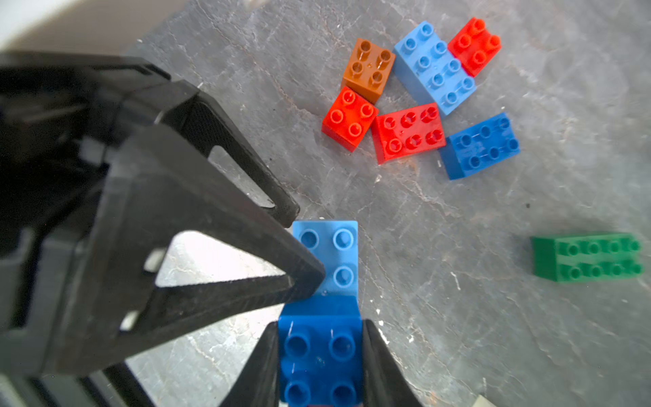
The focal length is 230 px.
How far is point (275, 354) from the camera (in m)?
0.078
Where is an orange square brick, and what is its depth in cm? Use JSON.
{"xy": [371, 61], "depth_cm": 17.2}
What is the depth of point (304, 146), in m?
0.187
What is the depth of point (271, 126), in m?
0.186
